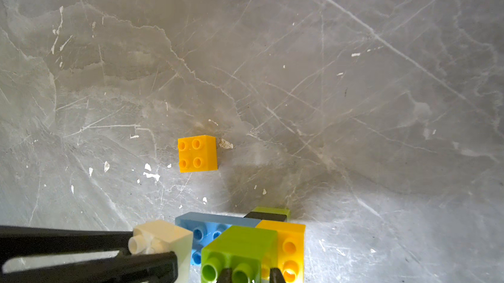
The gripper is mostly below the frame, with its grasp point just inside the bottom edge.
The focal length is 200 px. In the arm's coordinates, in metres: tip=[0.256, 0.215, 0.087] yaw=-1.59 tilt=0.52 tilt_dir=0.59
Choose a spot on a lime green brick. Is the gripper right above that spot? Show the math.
Lime green brick: pixel (244, 250)
Going straight down, the gripper lands at: (250, 278)
Error right in the picture: about -0.002 m
Error up in the picture: about 0.014 m
Picture right, in the arm's axes = (cos(yaw), sin(yaw)) = (cos(-1.59), sin(-1.59)) = (-0.019, -1.000)
Picture up, in the arm's axes = (-sin(yaw), cos(yaw)) = (1.000, -0.019)
Move = error right * picture right + error up * picture up = -0.002 * (-0.019, -1.000) + 0.014 * (1.000, -0.019) = (0.014, 0.002) m
Goal = tip + move = (0.256, 0.215) + (0.014, 0.002) = (0.270, 0.217) m
Distance to move = sqrt(0.014^2 + 0.002^2) = 0.014 m
Lined up (within 0.02 m)? 0.014 < 0.02, so yes
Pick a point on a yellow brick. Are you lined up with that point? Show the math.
Yellow brick: pixel (198, 148)
Going straight down, the gripper lands at: (250, 278)
Error right in the picture: about -0.068 m
Error up in the picture: about 0.060 m
Picture right, in the arm's axes = (cos(yaw), sin(yaw)) = (cos(-1.59), sin(-1.59)) = (-0.019, -1.000)
Picture up, in the arm's axes = (-sin(yaw), cos(yaw)) = (1.000, -0.019)
Move = error right * picture right + error up * picture up = -0.068 * (-0.019, -1.000) + 0.060 * (1.000, -0.019) = (0.061, 0.067) m
Goal = tip + move = (0.256, 0.215) + (0.061, 0.067) = (0.317, 0.282) m
Distance to move = sqrt(0.061^2 + 0.067^2) = 0.091 m
Lined up (within 0.02 m)? 0.091 >= 0.02, so no
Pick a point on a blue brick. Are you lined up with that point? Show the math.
Blue brick: pixel (208, 225)
Going straight down, the gripper lands at: (250, 278)
Error right in the picture: about -0.040 m
Error up in the picture: about 0.009 m
Picture right, in the arm's axes = (cos(yaw), sin(yaw)) = (cos(-1.59), sin(-1.59)) = (-0.019, -1.000)
Picture up, in the arm's axes = (-sin(yaw), cos(yaw)) = (1.000, -0.019)
Move = error right * picture right + error up * picture up = -0.040 * (-0.019, -1.000) + 0.009 * (1.000, -0.019) = (0.010, 0.040) m
Goal = tip + move = (0.256, 0.215) + (0.010, 0.040) = (0.266, 0.255) m
Distance to move = sqrt(0.010^2 + 0.040^2) = 0.041 m
Lined up (within 0.02 m)? 0.041 >= 0.02, so no
